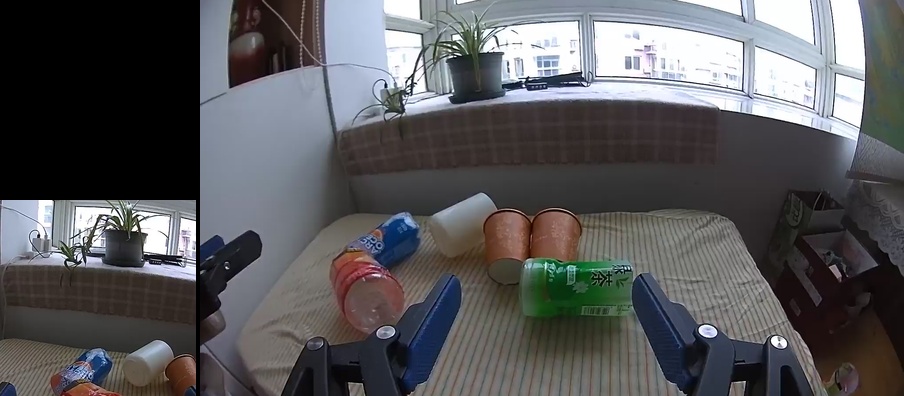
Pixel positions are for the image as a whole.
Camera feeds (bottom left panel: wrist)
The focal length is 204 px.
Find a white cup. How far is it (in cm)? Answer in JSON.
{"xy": [148, 363], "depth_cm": 36.7}
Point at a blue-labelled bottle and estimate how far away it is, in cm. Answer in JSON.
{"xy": [84, 372], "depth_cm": 34.3}
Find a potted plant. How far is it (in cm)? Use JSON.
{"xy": [123, 242], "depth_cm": 59.0}
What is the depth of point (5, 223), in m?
0.539
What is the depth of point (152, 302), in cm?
55.8
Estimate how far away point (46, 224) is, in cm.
103.8
